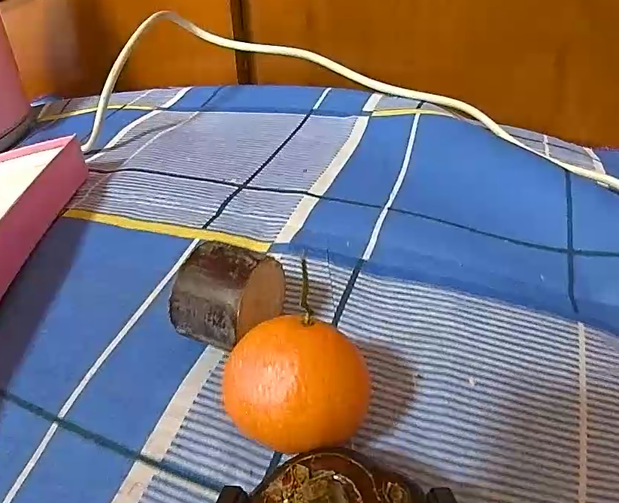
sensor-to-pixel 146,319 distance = 17.3 cm
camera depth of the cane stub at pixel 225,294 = 13.9 cm
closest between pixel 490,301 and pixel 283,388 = pixel 283,388
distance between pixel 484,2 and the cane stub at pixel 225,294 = 31.3 cm
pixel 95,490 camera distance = 11.4 cm
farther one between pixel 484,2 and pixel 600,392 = pixel 484,2
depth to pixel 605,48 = 28.4 cm
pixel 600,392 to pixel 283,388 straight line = 11.5 cm
